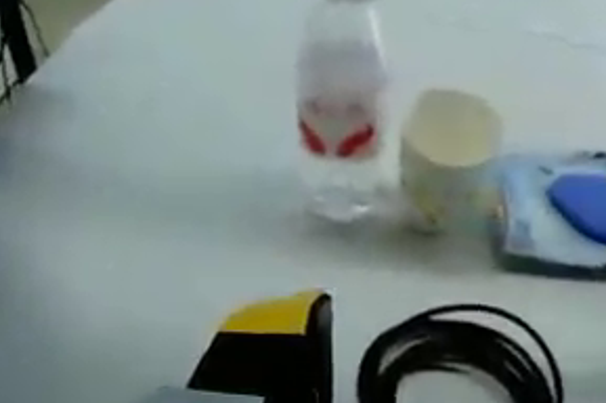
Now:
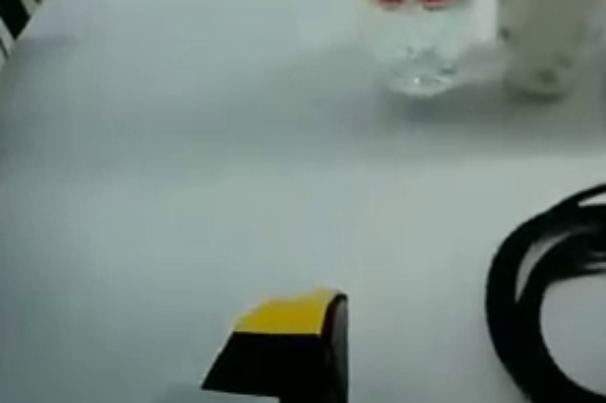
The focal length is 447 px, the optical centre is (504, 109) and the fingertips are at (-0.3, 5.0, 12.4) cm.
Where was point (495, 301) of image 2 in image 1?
[365, 379]
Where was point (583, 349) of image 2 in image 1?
out of view
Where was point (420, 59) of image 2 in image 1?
[339, 192]
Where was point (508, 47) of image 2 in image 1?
[405, 192]
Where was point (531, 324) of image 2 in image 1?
[389, 399]
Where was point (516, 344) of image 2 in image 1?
out of view
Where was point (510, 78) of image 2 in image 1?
[405, 215]
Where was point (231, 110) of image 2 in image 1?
[193, 202]
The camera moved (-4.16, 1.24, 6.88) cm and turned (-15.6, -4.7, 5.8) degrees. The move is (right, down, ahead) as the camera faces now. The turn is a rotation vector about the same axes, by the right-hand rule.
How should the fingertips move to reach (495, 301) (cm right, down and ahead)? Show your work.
Match in image 1: (365, 379)
Lens distortion: too large to triangulate
Depth by eye ≈ 16.6 cm
Right of the camera ≈ -0.4 cm
Down from the camera ≈ 7.6 cm
From the fingertips = (right, down, depth) − fingertips = (-0.4, 7.6, 16.6) − (-0.3, 5.0, 12.4) = (-0.1, 2.6, 4.2) cm
Between the fingers? no
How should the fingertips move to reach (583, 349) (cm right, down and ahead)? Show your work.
Match in image 1: out of view, so can't triangulate
Depth by eye ≈ 16.3 cm
Right of the camera ≈ 3.3 cm
Down from the camera ≈ 9.9 cm
From the fingertips = (right, down, depth) − fingertips = (3.3, 9.9, 16.3) − (-0.3, 5.0, 12.4) = (3.6, 4.9, 3.9) cm
Between the fingers? no
